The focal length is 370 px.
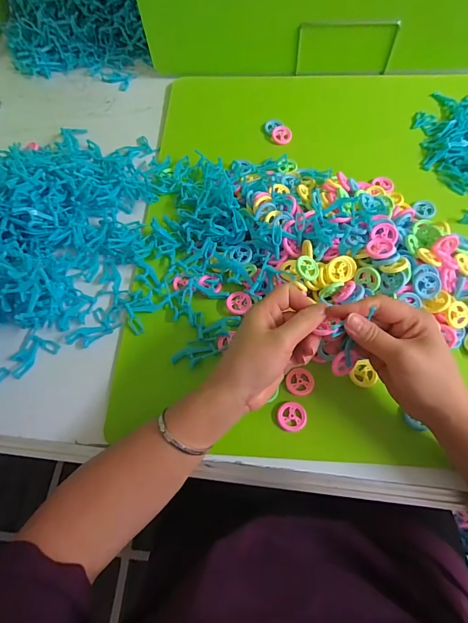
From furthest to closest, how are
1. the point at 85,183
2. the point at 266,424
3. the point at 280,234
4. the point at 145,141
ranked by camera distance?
the point at 145,141, the point at 85,183, the point at 280,234, the point at 266,424

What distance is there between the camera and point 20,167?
0.45 m

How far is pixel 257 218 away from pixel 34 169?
0.971 feet

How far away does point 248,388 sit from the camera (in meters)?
0.31

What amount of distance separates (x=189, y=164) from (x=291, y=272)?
0.24m

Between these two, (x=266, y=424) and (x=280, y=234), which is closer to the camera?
(x=266, y=424)

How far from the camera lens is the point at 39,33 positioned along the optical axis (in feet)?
2.02

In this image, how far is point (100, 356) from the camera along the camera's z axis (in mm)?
419

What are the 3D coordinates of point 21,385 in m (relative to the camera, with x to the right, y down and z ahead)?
(-0.237, 0.082, 0.408)

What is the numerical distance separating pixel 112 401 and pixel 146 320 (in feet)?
0.32

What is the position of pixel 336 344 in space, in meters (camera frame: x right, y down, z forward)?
(0.097, 0.032, 0.348)

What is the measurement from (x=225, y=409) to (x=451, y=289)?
0.958 feet

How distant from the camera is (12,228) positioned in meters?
0.45

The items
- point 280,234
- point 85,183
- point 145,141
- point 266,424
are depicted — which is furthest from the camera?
point 145,141

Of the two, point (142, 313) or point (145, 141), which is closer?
point (142, 313)

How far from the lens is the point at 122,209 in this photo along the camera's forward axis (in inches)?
19.77

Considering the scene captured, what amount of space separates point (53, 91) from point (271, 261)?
0.49 m

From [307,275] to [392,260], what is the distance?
0.10 m

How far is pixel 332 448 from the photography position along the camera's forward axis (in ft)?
1.29

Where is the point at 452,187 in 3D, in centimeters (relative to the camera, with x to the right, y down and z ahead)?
(29.6, -16.8, 49.6)

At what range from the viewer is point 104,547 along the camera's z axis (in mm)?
313

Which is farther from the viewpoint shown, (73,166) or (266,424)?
(73,166)

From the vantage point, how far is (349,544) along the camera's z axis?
0.39m
